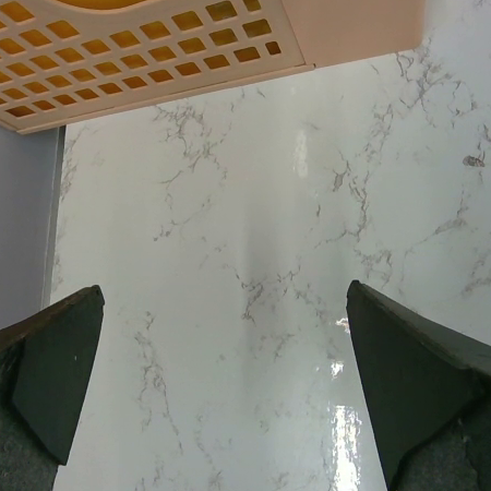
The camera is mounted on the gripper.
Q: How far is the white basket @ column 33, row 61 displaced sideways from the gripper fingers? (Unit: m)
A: My estimate is 0.122 metres to the left.
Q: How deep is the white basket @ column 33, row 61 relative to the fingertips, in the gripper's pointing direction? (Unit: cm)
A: 18.2 centimetres ahead.
